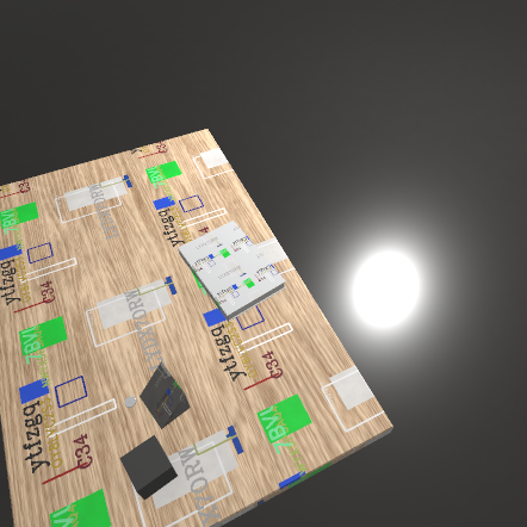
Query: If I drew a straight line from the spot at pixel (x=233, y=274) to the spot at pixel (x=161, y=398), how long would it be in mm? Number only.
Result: 258
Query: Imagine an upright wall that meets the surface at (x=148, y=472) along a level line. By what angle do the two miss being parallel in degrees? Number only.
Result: 89
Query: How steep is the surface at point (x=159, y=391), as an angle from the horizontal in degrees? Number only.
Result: 48
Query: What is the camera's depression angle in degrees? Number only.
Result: 54
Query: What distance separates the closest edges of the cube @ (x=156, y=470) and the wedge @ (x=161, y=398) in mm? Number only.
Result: 24
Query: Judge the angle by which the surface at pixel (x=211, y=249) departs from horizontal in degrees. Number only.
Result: 0
